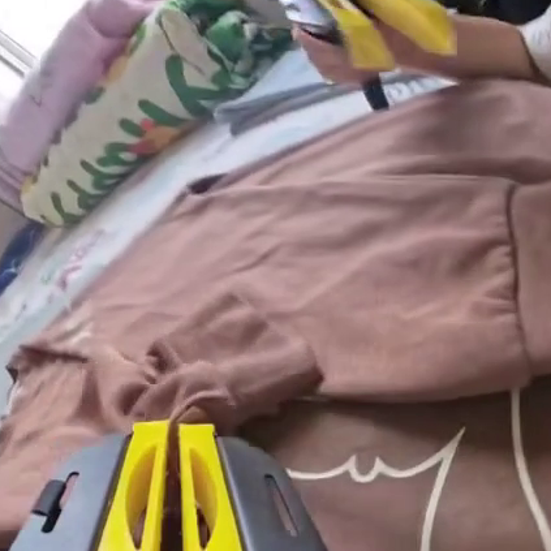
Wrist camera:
Q: From the camera's point of view, how much farther is the point at (468, 423) than the point at (448, 529), in metres?
A: 0.048
Q: Is the point at (399, 163) more in the foreground than the point at (410, 348)?
A: No
Q: nearer the camera? the point at (382, 211) or the point at (480, 496)
A: point at (480, 496)
Q: For the log: distance between the point at (480, 496) and the point at (382, 211), in metres?
A: 0.310
Q: So how far is the point at (399, 163) from the point at (448, 529), in metres?
A: 0.429
Q: Looking at this photo, what's the depth of the point at (324, 381), in metres?
A: 0.302
